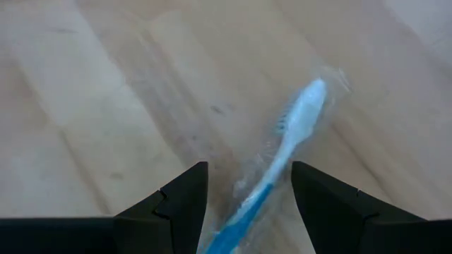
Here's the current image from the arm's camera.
Does the hand's line of travel pass the wrapped blue toothbrush near (282, 155) at a distance of 0.03 m or less?
[A] Yes
[B] No
-> A
